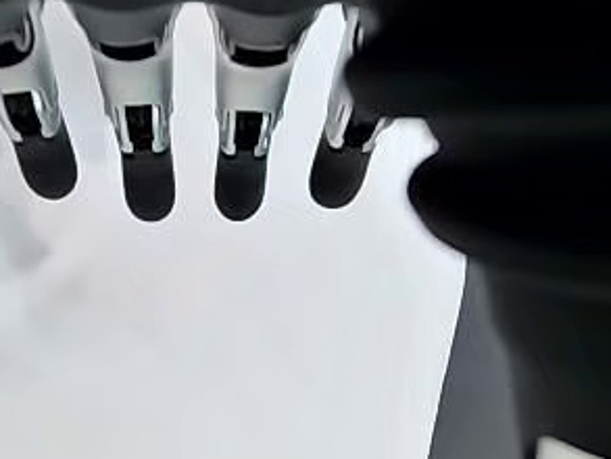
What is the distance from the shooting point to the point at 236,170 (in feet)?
0.56

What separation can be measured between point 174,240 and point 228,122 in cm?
12.4

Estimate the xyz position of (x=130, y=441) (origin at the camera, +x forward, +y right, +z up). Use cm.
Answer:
(24.9, -7.0, -8.6)

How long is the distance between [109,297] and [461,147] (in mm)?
190

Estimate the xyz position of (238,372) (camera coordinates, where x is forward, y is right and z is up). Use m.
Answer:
(0.326, -0.033, -0.073)

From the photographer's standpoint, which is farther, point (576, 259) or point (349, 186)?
point (349, 186)

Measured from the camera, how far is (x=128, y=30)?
114 millimetres

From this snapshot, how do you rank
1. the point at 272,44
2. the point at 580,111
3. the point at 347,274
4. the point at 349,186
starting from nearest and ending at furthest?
1. the point at 580,111
2. the point at 272,44
3. the point at 349,186
4. the point at 347,274

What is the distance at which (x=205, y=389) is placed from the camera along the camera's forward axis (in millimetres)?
300

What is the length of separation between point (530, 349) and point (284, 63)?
88mm

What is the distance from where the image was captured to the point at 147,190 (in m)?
0.17

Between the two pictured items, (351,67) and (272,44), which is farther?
(272,44)

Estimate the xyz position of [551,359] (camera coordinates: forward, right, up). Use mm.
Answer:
(70, 24, -13)

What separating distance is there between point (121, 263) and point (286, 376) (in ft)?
0.54

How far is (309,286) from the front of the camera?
1.291 feet

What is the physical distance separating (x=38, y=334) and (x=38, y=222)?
3.7 centimetres

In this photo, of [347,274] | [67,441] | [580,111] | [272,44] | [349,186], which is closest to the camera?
[580,111]

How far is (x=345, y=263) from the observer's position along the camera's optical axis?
441 millimetres

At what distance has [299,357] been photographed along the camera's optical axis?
38.9cm

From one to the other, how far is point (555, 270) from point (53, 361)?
0.18m

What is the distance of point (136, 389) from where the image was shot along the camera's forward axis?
25.1 cm

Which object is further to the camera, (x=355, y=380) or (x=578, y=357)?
(x=355, y=380)

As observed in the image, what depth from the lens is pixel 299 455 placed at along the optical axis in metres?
0.40
